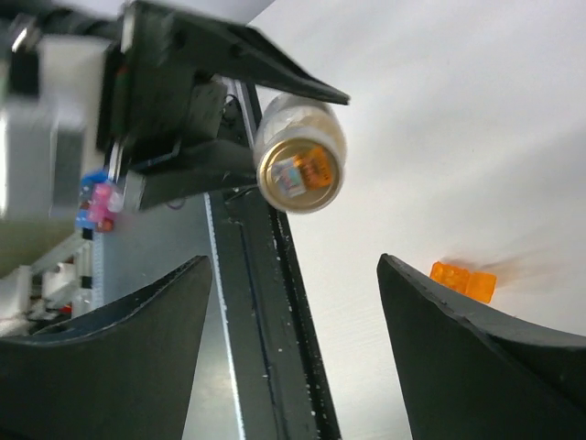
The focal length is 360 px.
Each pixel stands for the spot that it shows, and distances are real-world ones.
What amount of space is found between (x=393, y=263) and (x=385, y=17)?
53.3 centimetres

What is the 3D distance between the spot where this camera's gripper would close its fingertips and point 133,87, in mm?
104

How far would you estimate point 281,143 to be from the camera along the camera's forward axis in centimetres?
16.2

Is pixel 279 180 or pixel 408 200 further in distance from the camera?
pixel 408 200

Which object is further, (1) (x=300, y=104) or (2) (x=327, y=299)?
(2) (x=327, y=299)

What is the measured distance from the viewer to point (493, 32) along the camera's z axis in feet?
1.459

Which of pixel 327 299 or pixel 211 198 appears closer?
pixel 327 299

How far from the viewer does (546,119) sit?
389 mm

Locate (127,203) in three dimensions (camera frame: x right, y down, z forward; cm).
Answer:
(-8.4, -1.0, 17.7)

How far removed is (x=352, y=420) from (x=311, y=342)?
0.107 m

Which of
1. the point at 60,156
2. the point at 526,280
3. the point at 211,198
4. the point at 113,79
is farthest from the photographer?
the point at 211,198

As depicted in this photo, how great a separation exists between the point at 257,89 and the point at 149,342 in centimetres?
63.7

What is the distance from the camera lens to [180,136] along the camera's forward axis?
0.676ft

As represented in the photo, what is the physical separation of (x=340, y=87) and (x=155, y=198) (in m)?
0.446

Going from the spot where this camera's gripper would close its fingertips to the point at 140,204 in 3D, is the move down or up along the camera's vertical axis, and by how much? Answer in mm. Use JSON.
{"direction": "up", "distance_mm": 25}

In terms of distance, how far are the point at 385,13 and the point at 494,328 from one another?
59.1 centimetres

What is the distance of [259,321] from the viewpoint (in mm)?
528

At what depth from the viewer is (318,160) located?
163 millimetres

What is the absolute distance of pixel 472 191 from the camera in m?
0.413

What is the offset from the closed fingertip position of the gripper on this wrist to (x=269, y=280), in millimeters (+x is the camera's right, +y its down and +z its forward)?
(-40, 71, 386)

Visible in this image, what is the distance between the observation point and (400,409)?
1.301 ft

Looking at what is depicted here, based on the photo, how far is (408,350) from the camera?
0.112 meters

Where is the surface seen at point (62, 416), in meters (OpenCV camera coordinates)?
(-0.040, 0.033, 0.061)

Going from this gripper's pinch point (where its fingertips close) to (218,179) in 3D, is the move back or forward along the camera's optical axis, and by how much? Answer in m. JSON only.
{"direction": "forward", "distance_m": 0.059}

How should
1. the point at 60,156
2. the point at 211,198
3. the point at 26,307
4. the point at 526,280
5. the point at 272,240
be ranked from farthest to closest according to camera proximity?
the point at 26,307
the point at 211,198
the point at 272,240
the point at 526,280
the point at 60,156

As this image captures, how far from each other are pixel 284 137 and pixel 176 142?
7.5 cm

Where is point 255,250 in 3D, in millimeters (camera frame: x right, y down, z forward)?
(-65, 45, 564)
